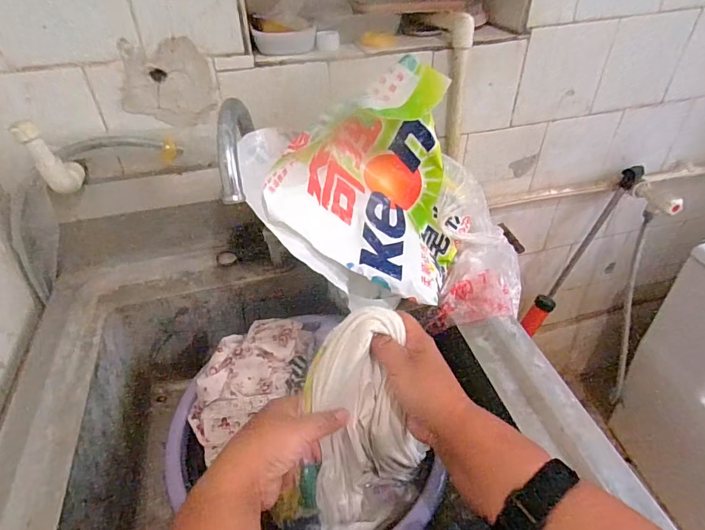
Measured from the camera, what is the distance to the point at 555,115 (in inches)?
27.90

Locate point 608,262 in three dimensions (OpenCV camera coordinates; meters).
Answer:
(0.603, -0.007, 1.010)

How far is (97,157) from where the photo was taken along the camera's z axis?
58.0 cm

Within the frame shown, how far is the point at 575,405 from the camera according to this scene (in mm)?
448

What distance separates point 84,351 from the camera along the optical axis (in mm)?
529

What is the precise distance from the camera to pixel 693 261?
0.789 metres

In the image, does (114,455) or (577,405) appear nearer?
(577,405)

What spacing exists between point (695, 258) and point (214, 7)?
0.886 metres

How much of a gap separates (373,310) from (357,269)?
114 millimetres

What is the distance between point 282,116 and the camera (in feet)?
2.016

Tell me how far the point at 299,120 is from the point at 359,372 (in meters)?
0.387

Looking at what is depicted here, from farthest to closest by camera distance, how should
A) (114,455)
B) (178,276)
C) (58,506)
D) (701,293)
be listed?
(701,293)
(178,276)
(114,455)
(58,506)

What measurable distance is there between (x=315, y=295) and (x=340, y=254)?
139 mm

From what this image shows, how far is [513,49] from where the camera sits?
0.614 metres

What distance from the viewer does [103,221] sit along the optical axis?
59.6cm

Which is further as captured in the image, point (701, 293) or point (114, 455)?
point (701, 293)

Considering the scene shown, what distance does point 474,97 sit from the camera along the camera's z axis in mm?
652

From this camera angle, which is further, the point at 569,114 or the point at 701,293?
the point at 701,293

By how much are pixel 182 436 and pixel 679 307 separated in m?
0.925

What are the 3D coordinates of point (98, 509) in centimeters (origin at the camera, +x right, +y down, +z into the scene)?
(-27.4, 26.3, 46.3)

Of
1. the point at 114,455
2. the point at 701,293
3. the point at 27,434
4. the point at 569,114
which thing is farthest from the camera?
the point at 701,293

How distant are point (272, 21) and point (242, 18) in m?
0.057

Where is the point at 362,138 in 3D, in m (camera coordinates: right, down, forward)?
(0.014, -0.168, 0.571)
